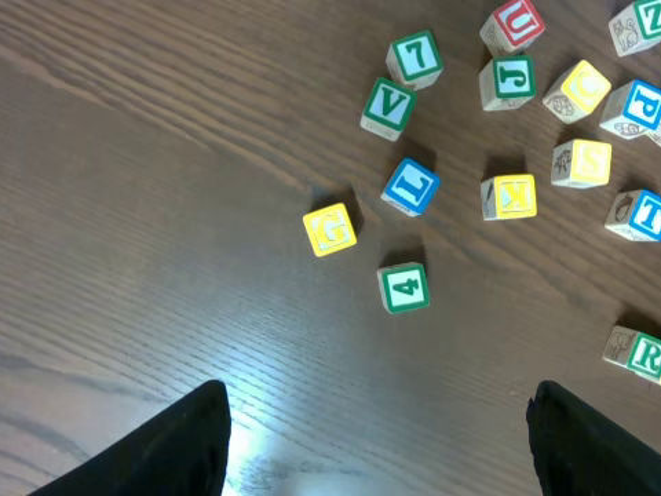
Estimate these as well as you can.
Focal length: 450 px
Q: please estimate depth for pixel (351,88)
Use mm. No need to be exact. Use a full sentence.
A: Relative to the camera, pixel (351,88) sits at a depth of 339 mm.
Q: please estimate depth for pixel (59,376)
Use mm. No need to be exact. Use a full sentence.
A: Relative to the camera, pixel (59,376) sits at a depth of 342 mm.
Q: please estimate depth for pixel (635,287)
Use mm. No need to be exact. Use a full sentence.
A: Relative to the camera, pixel (635,287) sits at a depth of 339 mm.
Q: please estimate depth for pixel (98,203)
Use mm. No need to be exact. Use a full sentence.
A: Relative to the camera, pixel (98,203) sits at a depth of 341 mm.
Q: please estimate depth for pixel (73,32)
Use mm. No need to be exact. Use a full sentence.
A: Relative to the camera, pixel (73,32) sits at a depth of 340 mm.
